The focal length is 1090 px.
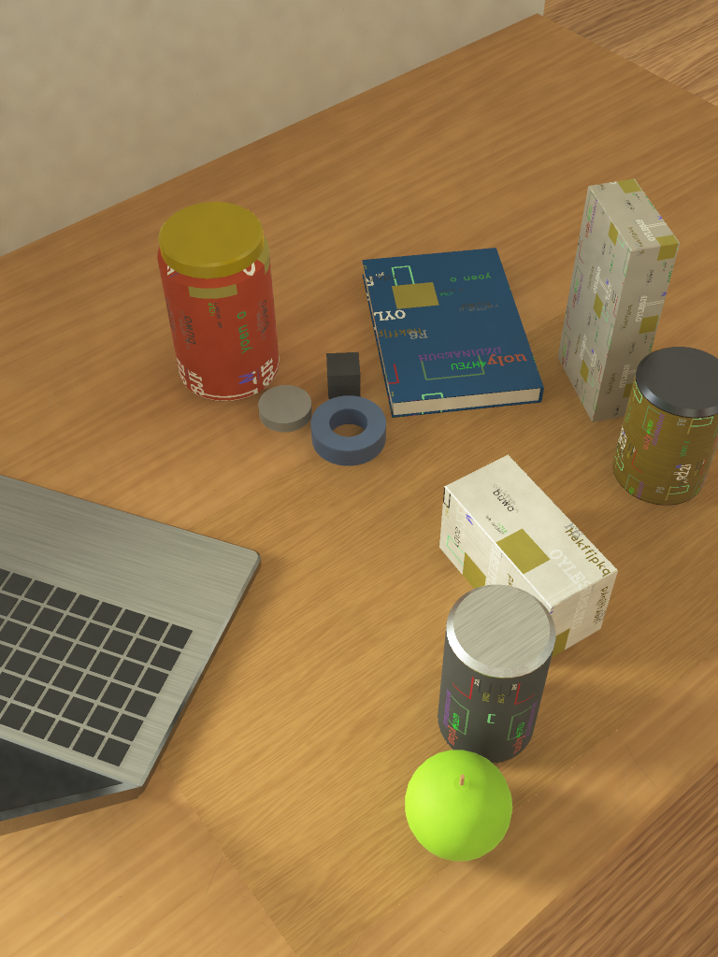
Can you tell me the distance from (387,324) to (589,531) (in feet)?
0.89

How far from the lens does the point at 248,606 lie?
2.661 feet

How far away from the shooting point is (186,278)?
0.85 meters

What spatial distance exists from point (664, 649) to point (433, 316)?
0.37 m

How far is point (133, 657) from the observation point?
76.9 centimetres

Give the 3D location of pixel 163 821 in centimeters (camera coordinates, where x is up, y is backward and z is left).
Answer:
(-22.3, -70.5, 12.7)

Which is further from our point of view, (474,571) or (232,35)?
(232,35)

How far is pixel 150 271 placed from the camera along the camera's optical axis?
3.486 ft

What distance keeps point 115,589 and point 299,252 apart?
0.43 meters

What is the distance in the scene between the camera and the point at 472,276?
1.02 meters

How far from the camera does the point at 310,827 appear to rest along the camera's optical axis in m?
0.70

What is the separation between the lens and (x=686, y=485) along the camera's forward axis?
0.85 m

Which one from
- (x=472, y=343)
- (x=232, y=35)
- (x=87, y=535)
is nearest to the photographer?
(x=87, y=535)

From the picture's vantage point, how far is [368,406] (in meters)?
0.92

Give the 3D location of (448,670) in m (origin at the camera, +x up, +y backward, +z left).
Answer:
(-0.119, -0.673, -0.055)

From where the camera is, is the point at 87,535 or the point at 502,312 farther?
the point at 502,312

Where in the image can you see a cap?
(285, 408)

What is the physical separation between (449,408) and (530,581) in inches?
9.68
